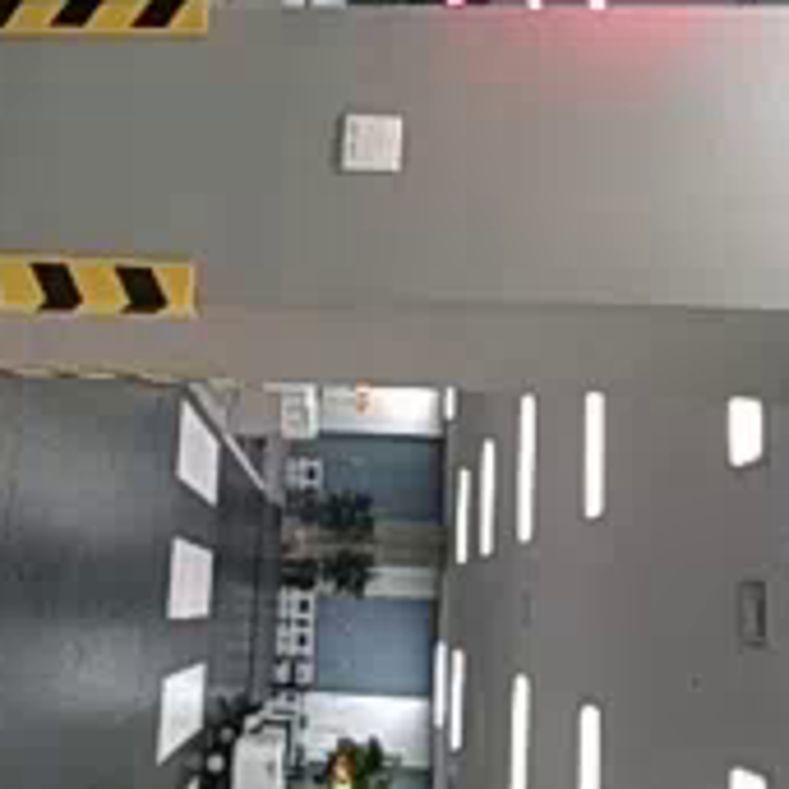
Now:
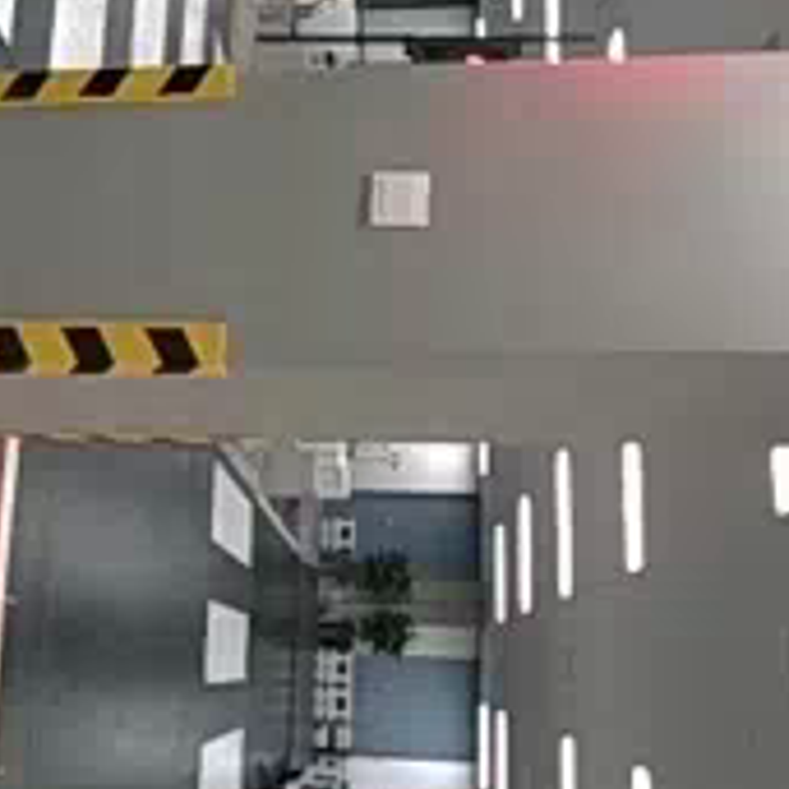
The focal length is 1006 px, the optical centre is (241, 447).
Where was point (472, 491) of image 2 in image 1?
[437, 434]
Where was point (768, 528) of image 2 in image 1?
[722, 478]
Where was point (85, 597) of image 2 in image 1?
[50, 532]
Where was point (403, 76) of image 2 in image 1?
[382, 16]
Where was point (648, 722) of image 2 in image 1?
[599, 663]
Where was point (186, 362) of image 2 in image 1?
[155, 302]
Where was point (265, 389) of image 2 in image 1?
[233, 332]
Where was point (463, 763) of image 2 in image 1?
[419, 699]
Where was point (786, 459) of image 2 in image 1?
[743, 412]
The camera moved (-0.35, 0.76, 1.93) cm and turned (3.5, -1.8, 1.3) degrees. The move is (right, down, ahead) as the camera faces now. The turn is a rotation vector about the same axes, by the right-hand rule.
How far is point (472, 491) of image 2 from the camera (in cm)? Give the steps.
Match in image 1: (437, 434)
Lens distortion: small
With the camera's turn undone = (437, 434) rotated by (-3.5, 1.8, -1.3) degrees = (471, 491)
Disparity in x = 471 - 472 = -1 px, too small to triangulate
Estimated depth ≈ 1302.1 cm
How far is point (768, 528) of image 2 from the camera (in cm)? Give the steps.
Match in image 1: (722, 478)
Lens distortion: small
With the camera's turn undone = (722, 478) rotated by (-3.5, 1.8, -1.3) degrees = (764, 529)
Disparity in x = 764 - 768 = -4 px, too small to triangulate
Estimated depth ≈ 412.2 cm
